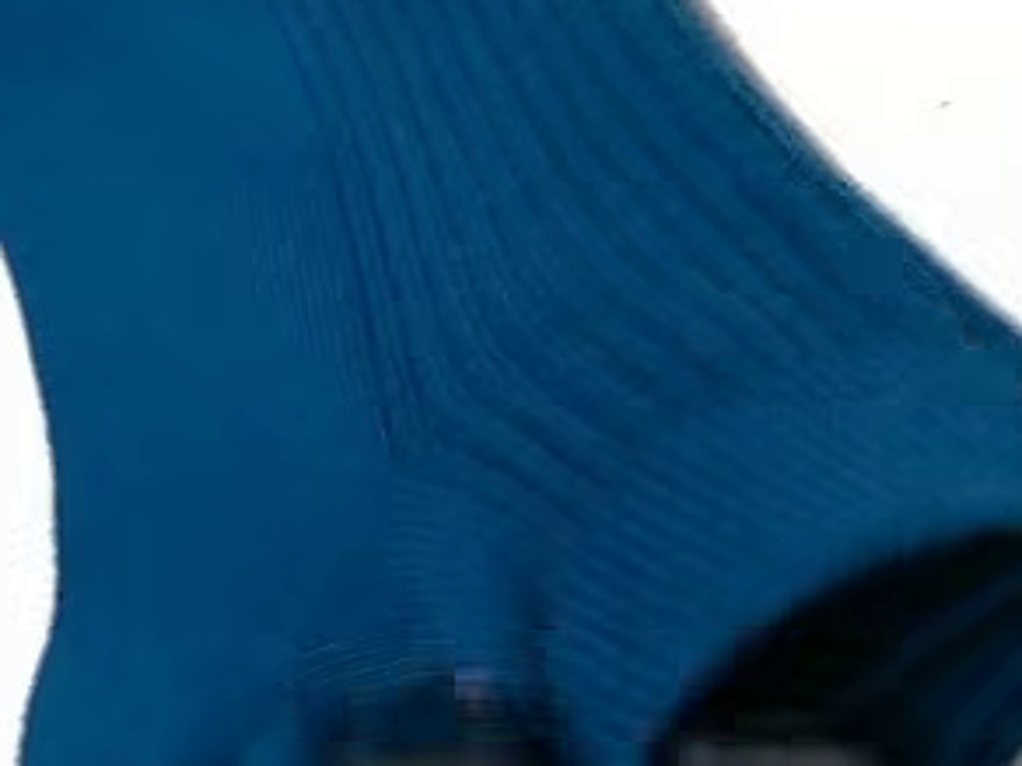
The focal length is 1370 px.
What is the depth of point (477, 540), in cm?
10.6
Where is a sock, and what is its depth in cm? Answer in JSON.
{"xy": [481, 362], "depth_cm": 11.4}
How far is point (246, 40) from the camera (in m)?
0.146
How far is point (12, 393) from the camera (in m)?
0.176
